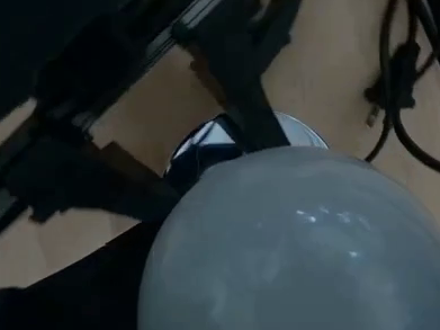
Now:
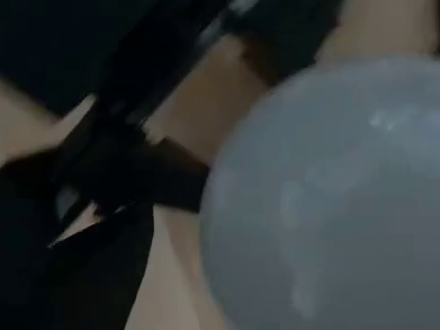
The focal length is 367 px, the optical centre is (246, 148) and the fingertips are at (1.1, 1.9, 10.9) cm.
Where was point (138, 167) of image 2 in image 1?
[80, 172]
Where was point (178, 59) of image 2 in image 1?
[125, 67]
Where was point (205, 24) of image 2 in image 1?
[154, 35]
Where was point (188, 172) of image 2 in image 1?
[131, 179]
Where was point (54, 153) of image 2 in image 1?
out of view
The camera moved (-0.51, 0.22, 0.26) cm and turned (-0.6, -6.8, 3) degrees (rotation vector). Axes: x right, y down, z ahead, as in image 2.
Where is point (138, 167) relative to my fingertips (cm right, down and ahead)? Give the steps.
In image 1: (80, 172)
Lens distortion: too large to triangulate
Depth: about 11.4 cm
Right of the camera = (x - centre x) * depth / focal length = (138 - 246) * 11.4 / 367 = -3.4 cm
Down from the camera = (y - centre y) * depth / focal length = (167 - 148) * 11.4 / 367 = 0.6 cm
Offset = (right, down, depth) - fingertips = (-3.4, 0.6, 11.4) - (1.1, 1.9, 10.9) = (-4.5, -1.3, 0.5) cm
Would the fingertips close on that exact spot? maybe
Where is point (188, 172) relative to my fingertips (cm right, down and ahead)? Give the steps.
In image 1: (131, 179)
Lens distortion: small
With the camera's turn undone = (131, 179) rotated by (0.6, 6.8, -3) degrees = (179, 179)
Disparity in x = 179 - 188 = -9 px, too small to triangulate
Depth: about 12.3 cm
Right of the camera = (x - centre x) * depth / focal length = (188 - 246) * 12.3 / 367 = -1.9 cm
Down from the camera = (y - centre y) * depth / focal length = (172 - 148) * 12.3 / 367 = 0.8 cm
Offset = (right, down, depth) - fingertips = (-1.9, 0.8, 12.3) - (1.1, 1.9, 10.9) = (-3.0, -1.1, 1.4) cm
Would the fingertips close on that exact spot? no
